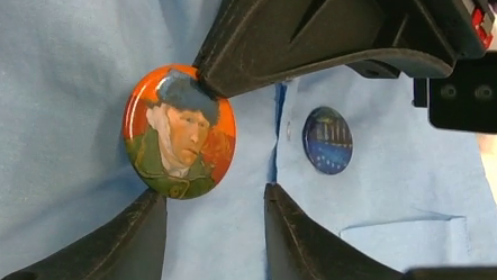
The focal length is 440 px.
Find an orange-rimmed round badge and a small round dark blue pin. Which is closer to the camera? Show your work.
Orange-rimmed round badge: pixel (178, 129), depth ≈ 14.0 cm
Small round dark blue pin: pixel (327, 143), depth ≈ 28.5 cm
Compare the depths: 14.0 < 28.5
Answer: orange-rimmed round badge
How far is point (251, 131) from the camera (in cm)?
24.4
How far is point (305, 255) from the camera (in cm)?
8.6
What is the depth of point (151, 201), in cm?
12.7
